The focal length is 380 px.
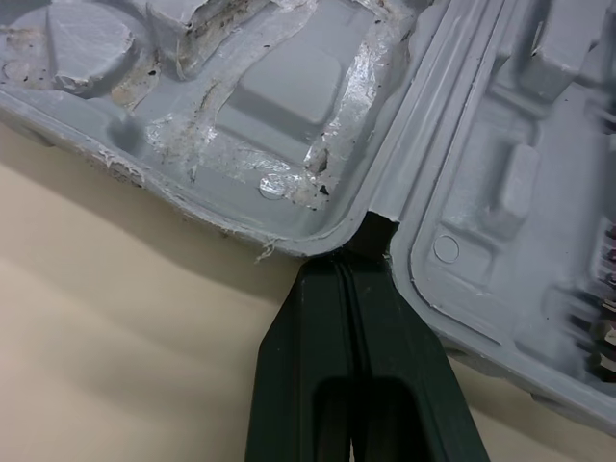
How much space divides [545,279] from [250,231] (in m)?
0.086

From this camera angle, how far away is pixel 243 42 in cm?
11.7

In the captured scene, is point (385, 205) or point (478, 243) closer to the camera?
point (385, 205)

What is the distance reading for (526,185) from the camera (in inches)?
4.16

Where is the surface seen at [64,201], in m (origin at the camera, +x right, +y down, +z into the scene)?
(-0.070, -0.008, 0.108)

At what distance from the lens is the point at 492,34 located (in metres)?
0.113

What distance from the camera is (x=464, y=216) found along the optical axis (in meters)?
0.106

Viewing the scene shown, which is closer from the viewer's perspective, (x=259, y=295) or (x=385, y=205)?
(x=385, y=205)

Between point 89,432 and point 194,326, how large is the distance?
0.034 m

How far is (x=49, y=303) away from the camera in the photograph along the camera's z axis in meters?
0.099

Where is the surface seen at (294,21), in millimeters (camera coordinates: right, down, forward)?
(-4, -69, 124)

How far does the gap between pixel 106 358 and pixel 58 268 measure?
0.029 m

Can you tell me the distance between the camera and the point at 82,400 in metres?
0.093

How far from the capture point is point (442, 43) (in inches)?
4.19

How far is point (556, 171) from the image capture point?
0.395ft

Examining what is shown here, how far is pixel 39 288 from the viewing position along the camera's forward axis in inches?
3.95

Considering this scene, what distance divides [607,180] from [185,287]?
0.446ft

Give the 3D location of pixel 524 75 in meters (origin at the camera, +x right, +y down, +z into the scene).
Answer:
(0.071, -0.051, 0.121)

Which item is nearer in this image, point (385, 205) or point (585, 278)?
point (385, 205)

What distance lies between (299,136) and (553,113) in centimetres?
9.0

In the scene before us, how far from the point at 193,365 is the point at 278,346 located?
0.044m
